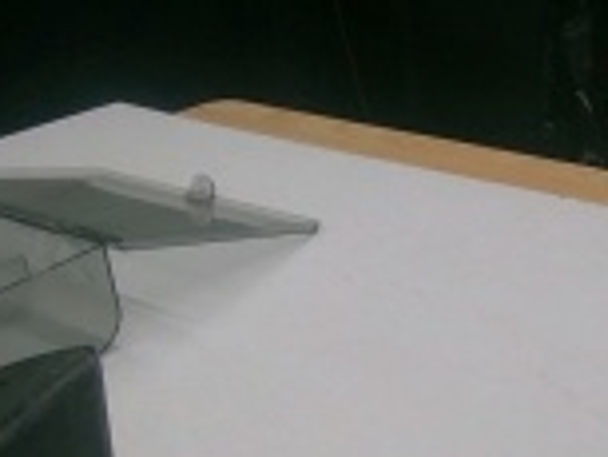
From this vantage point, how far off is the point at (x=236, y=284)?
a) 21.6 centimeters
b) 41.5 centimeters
b
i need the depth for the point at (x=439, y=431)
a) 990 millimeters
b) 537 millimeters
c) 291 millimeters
c
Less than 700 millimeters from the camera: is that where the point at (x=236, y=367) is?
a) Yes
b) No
a
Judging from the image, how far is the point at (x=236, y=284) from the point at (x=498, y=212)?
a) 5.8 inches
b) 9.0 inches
a
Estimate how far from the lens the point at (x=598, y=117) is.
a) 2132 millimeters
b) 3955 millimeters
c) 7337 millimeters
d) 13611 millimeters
a
